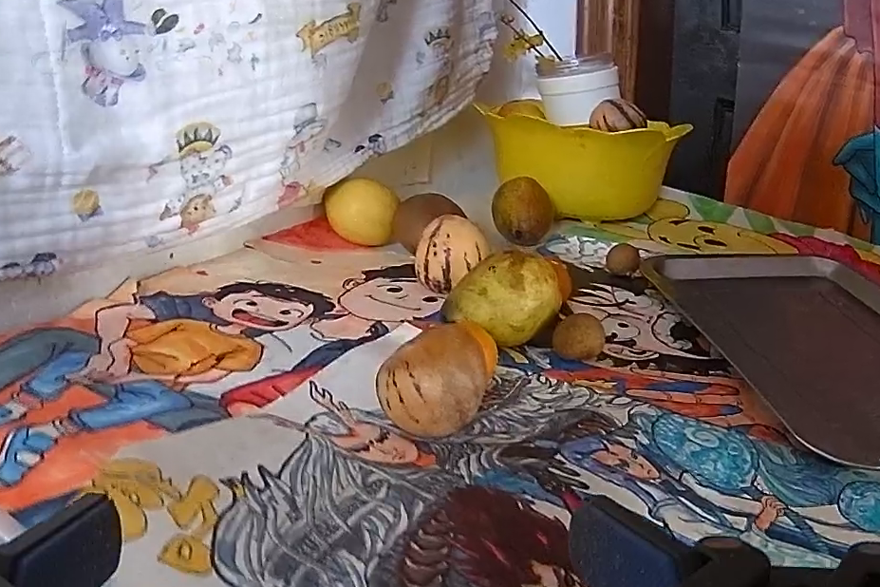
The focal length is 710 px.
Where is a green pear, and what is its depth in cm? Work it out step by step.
Position in the image: (506, 298)
Edges: (474, 267), (537, 331)
Apparent size = sqrt((537 - 474)**2 + (331 - 267)**2) = 90 px
True size ~ 4.8 cm
Distance from the camera = focal length * true size / apparent size = 710 * 4.8 / 90 = 37.9 cm
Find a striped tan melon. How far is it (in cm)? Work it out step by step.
Position in the image: (435, 379)
Edges: (385, 415), (481, 355)
Apparent size = sqrt((481 - 385)**2 + (415 - 355)**2) = 113 px
True size ~ 4.6 cm
Distance from the camera = focal length * true size / apparent size = 710 * 4.6 / 113 = 28.9 cm
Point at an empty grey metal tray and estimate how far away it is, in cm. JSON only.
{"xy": [843, 355], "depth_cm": 36.6}
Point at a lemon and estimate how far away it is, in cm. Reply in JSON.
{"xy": [361, 210], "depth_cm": 53.3}
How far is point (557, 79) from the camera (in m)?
0.600
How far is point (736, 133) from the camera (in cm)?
85.2
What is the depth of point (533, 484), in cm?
25.0
